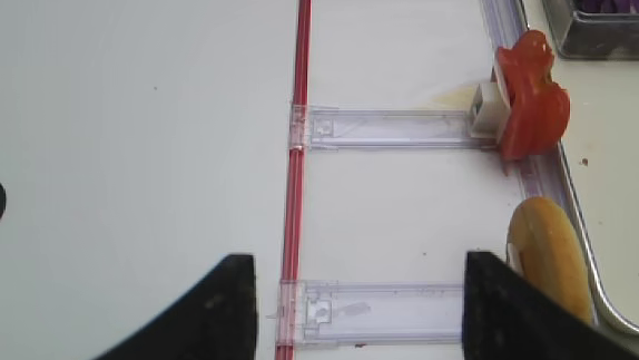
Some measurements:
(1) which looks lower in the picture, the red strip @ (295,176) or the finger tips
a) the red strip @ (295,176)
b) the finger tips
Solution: b)
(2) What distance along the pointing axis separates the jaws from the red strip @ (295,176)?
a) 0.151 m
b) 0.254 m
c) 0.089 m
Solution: b)
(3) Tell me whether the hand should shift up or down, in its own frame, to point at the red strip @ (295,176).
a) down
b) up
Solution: a)
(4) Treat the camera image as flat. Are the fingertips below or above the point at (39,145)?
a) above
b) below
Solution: b)
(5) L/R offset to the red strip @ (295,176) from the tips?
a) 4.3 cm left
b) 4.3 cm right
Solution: a)
